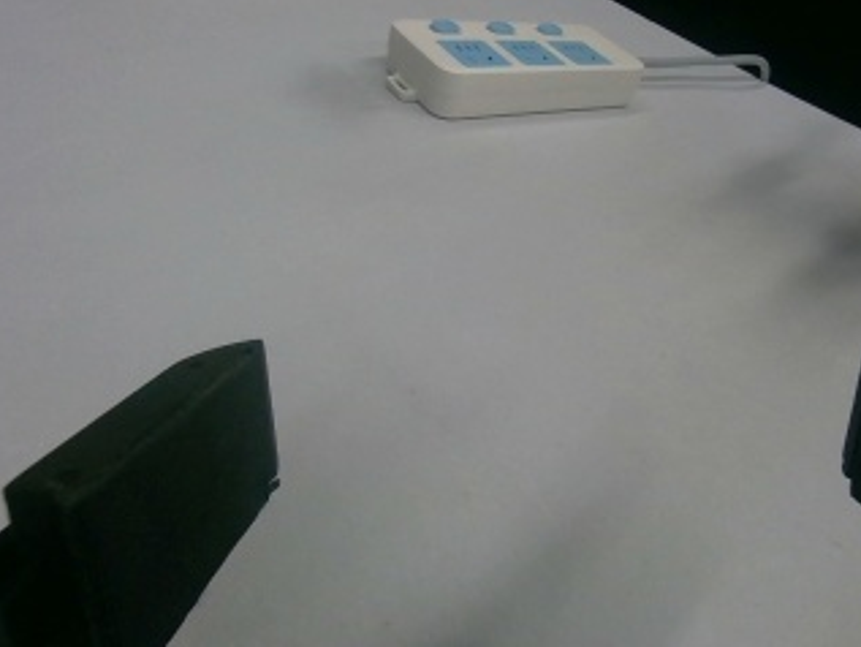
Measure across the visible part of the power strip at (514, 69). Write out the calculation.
Physical span ≈ 16.6 cm
Endpoints: (389, 69), (642, 69)
Span in pixels = 642 - 389 = 253 px
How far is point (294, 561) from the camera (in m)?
0.15
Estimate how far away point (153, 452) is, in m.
0.06
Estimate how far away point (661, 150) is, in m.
0.38
